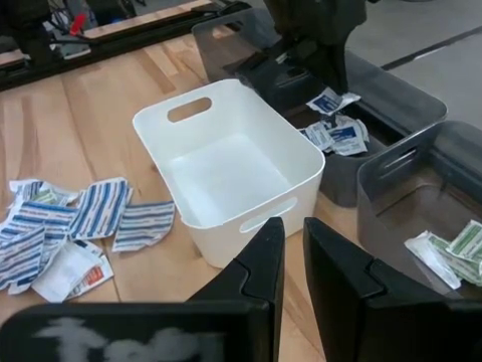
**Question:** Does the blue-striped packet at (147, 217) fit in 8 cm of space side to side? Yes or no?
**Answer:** Yes.

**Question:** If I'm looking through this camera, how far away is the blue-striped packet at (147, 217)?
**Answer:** 36.0 cm.

